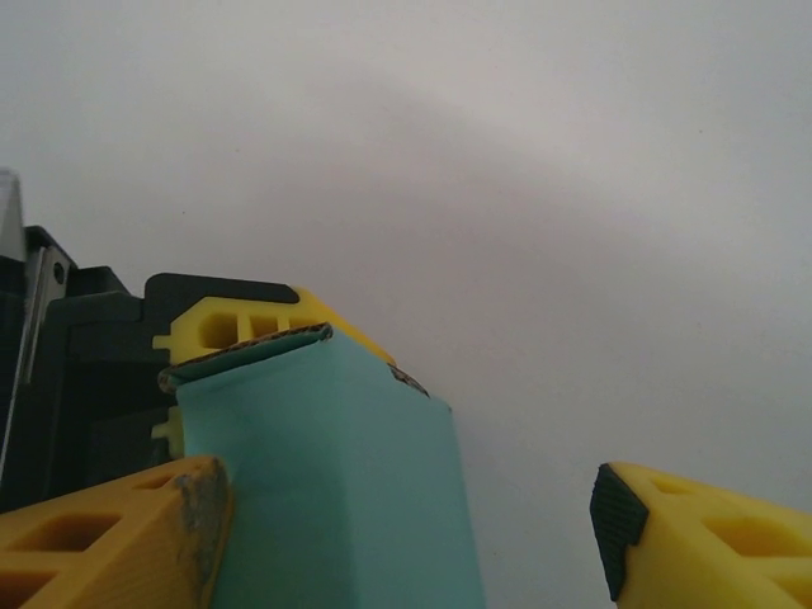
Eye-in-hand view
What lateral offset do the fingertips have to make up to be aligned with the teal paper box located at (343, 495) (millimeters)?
13 mm to the left
